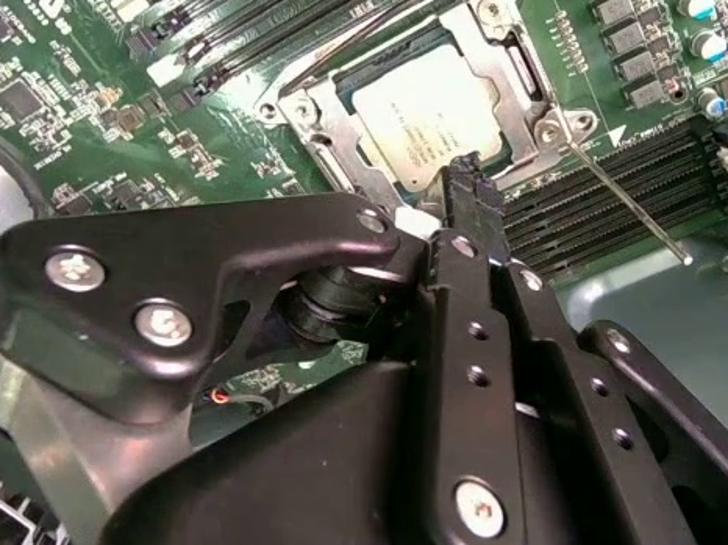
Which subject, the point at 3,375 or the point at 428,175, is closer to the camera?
the point at 3,375

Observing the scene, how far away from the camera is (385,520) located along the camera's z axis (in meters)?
0.07

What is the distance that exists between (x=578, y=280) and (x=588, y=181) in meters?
0.04

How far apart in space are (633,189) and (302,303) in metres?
0.15

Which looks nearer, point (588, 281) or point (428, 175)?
point (428, 175)

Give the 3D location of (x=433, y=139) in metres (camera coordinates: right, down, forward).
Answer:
(0.024, -0.045, 0.206)

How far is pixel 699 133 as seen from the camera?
194mm

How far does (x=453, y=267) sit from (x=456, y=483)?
0.06m

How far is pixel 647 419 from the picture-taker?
0.352ft

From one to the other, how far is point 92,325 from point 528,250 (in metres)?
0.19

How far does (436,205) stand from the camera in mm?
153

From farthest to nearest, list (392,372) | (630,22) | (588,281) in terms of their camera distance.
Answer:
(588,281) > (630,22) > (392,372)

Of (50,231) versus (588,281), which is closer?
(50,231)

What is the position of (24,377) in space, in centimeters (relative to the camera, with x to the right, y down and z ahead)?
(-3.8, 1.2, 7.2)

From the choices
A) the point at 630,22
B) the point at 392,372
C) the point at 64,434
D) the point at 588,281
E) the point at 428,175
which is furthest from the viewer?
the point at 588,281

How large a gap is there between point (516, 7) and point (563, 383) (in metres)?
0.14

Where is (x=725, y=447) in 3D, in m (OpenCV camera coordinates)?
(0.061, 0.030, 0.101)

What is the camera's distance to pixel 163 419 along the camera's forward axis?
74 millimetres

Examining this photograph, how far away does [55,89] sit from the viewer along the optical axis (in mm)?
216

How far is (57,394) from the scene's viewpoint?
2.82 inches

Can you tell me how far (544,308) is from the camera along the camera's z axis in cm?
12.0

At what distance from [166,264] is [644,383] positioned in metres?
0.08

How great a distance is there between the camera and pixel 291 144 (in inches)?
8.67
